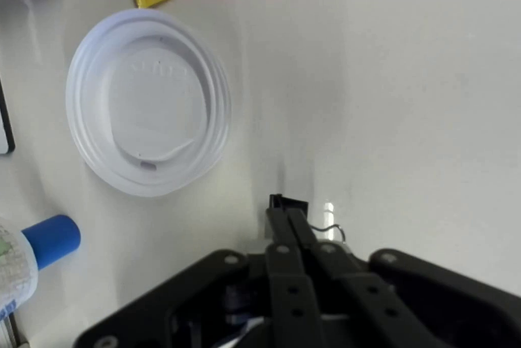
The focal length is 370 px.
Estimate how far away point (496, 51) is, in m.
0.159
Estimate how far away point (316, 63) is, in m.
0.185
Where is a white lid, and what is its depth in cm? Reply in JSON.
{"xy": [148, 97], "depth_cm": 20.8}
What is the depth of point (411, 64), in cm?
17.1
